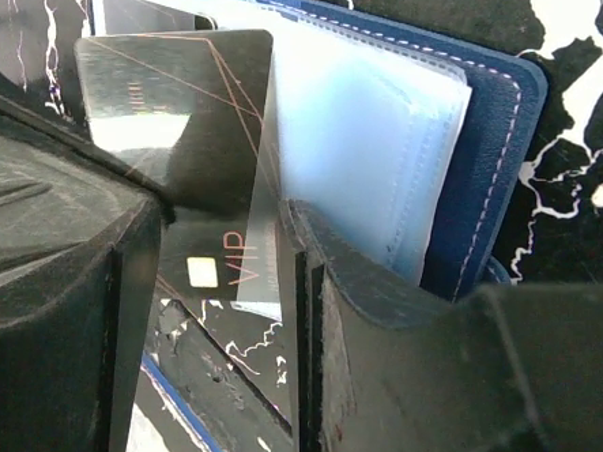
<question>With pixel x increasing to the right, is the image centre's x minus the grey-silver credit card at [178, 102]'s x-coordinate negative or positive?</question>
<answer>positive</answer>
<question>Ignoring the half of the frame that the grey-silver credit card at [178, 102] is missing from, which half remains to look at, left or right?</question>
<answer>left</answer>
